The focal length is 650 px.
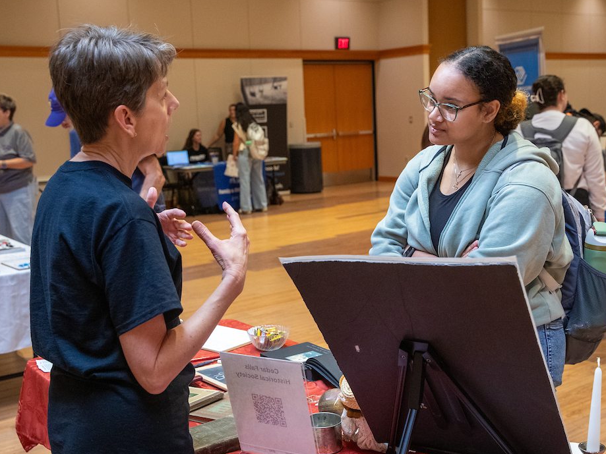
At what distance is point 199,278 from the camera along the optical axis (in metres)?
5.98

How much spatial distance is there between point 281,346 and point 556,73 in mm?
14516

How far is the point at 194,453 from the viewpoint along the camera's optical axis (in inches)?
47.6

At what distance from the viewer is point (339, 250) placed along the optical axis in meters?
6.71

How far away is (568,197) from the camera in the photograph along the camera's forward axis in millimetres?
1514

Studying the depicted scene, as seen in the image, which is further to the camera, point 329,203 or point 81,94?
point 329,203

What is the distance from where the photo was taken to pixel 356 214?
9.27 m

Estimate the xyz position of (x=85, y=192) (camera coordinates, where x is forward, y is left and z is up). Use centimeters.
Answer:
(100, 33, 5)

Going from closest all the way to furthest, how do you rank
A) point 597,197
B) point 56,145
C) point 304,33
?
point 597,197, point 56,145, point 304,33

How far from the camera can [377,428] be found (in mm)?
1252

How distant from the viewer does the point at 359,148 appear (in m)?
13.9

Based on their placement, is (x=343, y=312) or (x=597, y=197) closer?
(x=343, y=312)

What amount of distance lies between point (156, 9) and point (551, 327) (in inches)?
418

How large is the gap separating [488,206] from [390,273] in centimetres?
58

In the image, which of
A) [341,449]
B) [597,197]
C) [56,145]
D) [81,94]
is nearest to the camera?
[81,94]

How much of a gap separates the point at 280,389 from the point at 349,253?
214 inches

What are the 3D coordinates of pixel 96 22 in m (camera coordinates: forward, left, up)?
(10.73, 3.40, 3.38)

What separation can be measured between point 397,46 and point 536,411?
12.7m

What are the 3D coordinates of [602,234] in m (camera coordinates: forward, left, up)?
(1.47, -0.69, -0.02)

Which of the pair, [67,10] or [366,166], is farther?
[366,166]

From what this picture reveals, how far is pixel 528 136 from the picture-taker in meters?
3.94

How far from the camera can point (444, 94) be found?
147 centimetres

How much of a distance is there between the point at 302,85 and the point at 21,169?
7.39 meters
